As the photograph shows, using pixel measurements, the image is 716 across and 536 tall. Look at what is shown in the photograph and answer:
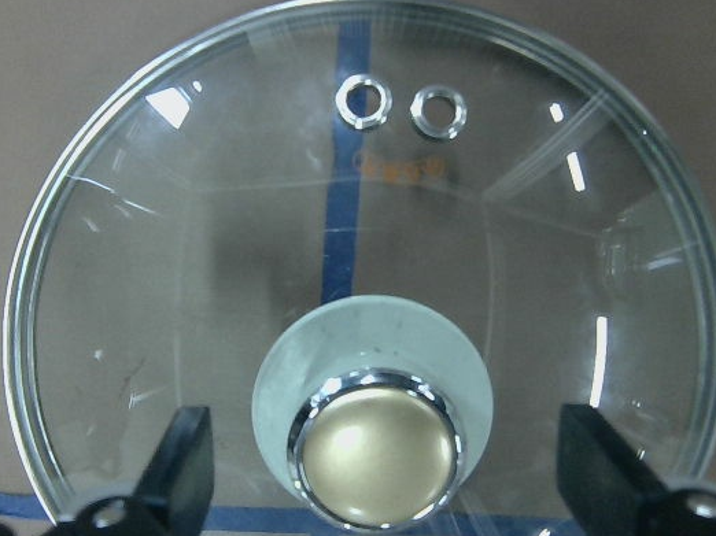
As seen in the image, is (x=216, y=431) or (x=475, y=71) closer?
(x=475, y=71)

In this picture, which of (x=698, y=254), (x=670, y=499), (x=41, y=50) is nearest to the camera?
(x=670, y=499)

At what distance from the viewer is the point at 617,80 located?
215 mm

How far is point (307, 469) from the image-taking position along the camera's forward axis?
0.160m

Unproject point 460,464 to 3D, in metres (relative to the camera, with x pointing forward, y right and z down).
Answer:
(0.161, 0.025, 0.049)

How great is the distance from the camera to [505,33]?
20.9 centimetres

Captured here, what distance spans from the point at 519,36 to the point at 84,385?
0.628 feet

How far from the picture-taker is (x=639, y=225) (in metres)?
0.224

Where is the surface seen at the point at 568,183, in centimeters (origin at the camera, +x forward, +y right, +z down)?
(22.0, 7.1, -2.9)

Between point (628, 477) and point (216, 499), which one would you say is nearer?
point (628, 477)

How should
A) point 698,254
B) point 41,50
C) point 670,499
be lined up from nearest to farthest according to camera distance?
point 670,499
point 41,50
point 698,254

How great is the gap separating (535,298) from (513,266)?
0.56 inches

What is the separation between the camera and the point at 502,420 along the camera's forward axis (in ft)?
0.775

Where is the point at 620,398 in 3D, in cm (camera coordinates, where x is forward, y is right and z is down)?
(23.6, 9.6, 4.8)

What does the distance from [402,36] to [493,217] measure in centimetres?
6.7

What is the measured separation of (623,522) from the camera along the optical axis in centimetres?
11.3

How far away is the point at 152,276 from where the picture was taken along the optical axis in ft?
0.723

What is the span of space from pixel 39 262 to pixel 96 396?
5.2 centimetres

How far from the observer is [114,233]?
21.7 cm

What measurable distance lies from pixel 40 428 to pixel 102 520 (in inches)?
5.96

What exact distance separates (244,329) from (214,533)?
82 millimetres

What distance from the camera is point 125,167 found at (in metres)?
0.213

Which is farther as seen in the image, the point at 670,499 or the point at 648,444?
the point at 648,444
